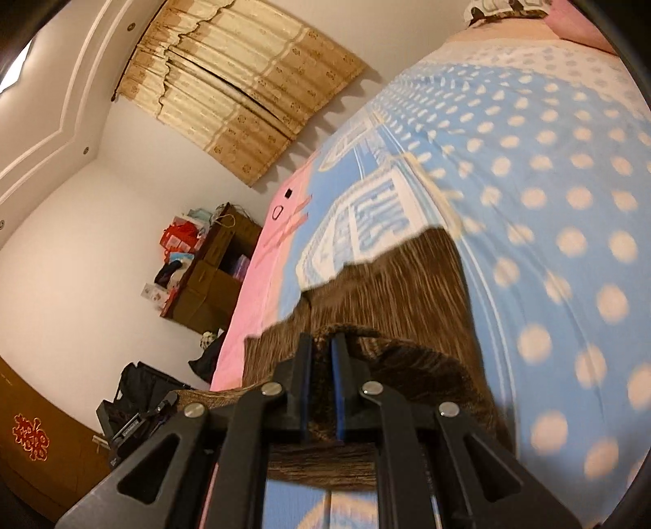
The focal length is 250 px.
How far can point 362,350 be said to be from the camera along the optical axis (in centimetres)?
11.3

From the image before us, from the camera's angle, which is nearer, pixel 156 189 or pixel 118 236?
pixel 118 236

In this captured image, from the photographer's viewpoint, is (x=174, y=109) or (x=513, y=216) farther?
(x=174, y=109)

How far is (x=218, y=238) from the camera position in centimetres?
197.1

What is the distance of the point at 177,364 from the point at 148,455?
6.822ft

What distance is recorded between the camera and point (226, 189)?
2.167 m

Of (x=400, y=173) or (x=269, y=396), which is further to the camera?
(x=400, y=173)

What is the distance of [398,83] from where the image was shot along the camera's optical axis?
0.747 m

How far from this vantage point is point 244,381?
40.9 cm

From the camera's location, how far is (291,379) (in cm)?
8.4

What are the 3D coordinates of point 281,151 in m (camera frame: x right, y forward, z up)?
(-0.296, 1.838, 1.028)

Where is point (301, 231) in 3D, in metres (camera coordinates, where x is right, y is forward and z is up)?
(-0.041, 0.621, 0.118)

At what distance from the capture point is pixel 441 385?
12.3 centimetres

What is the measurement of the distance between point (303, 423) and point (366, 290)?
239 millimetres

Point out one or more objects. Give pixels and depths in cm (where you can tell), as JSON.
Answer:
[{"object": "pleated beige curtains", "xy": [243, 81], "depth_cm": 140.5}, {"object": "blue spotted bedsheet", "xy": [570, 203]}, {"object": "brown knitted garment", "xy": [402, 277], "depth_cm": 25.8}]

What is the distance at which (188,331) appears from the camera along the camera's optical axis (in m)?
1.915

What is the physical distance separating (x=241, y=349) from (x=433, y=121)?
622 millimetres

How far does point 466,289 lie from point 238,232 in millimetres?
2174
